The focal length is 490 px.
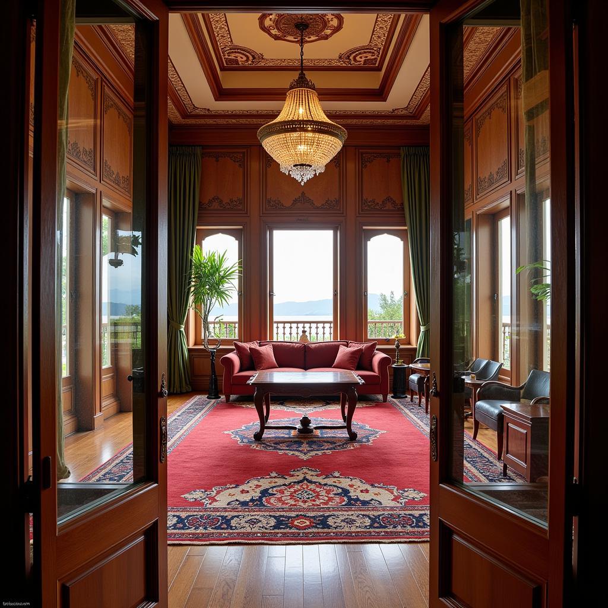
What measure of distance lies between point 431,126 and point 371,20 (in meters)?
4.00

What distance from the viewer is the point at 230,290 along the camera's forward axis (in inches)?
283

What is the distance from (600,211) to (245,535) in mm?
2293

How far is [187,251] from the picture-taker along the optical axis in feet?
23.4

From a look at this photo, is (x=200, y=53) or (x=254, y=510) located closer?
(x=254, y=510)

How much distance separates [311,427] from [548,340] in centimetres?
362

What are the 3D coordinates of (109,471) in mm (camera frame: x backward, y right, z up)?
(-1601, -637, -547)

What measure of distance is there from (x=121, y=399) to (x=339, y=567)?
1.35m

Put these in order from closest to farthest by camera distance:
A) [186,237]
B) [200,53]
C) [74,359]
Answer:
[74,359] → [200,53] → [186,237]

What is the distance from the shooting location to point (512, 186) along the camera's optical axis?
1.54 metres

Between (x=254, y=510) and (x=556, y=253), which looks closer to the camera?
(x=556, y=253)

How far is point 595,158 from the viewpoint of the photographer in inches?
46.6

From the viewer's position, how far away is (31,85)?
1239mm

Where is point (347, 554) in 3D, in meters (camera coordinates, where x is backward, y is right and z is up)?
(-2.41, 0.21, -1.24)

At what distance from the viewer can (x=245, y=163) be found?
23.9ft

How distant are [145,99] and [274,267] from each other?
570 centimetres

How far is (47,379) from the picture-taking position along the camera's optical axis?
1.22 m

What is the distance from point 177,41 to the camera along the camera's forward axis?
500cm

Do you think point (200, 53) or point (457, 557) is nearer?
point (457, 557)

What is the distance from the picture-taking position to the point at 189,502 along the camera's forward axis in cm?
305

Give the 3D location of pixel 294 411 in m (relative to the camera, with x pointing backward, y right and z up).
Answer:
(-5.93, -0.12, -1.31)

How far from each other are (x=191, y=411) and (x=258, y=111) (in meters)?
4.19

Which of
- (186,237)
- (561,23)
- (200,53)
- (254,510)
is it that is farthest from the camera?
(186,237)
